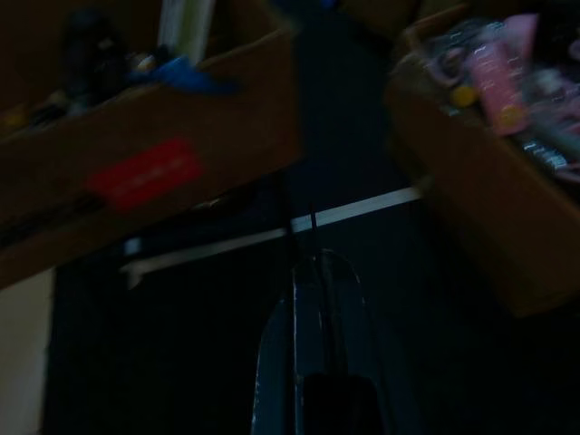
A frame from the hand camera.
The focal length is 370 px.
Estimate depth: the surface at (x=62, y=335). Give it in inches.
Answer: ~30.4 in
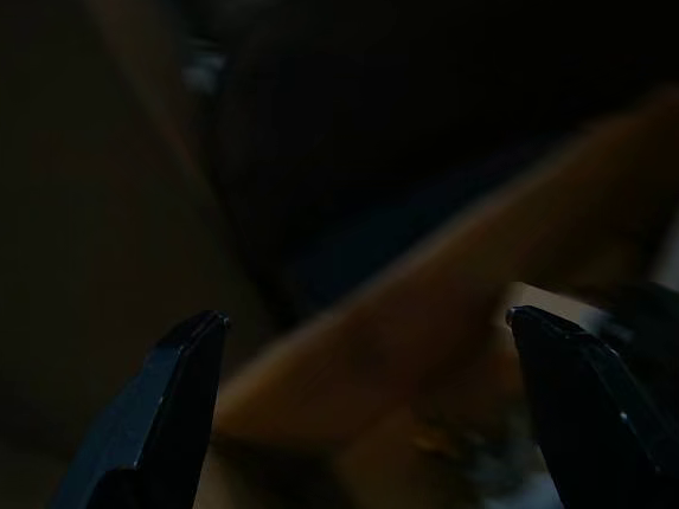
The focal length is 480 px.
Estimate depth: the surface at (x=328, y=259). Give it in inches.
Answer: ~14.2 in
